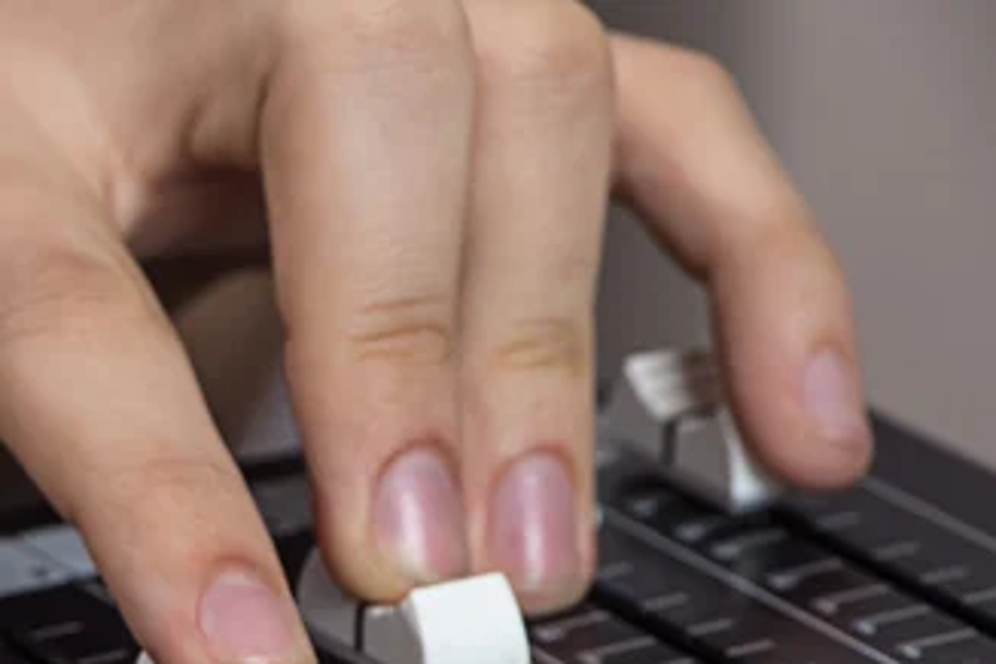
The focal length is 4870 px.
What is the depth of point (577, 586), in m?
0.478
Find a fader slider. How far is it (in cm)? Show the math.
Pixel: (421, 632)
Edge pixels: (300, 607), (528, 653)
Size in the image = sqrt((528 - 300)**2 + (653 - 607)**2) = 233 px
Real size ~ 2.2 cm
Depth = focal length * real size / size in the image = 4870 * 2.2 / 233 = 46.0 cm
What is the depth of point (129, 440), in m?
0.464
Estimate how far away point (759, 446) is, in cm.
50.4
